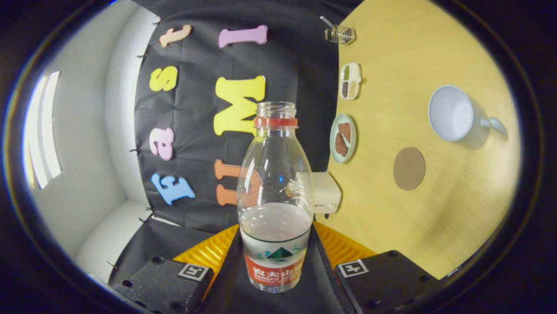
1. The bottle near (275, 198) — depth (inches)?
4.1 in
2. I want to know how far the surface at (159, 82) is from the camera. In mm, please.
840 mm
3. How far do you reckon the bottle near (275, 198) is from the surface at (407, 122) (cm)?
37.7 cm
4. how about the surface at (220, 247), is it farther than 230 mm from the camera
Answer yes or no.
no
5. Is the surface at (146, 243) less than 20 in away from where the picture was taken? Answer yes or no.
no
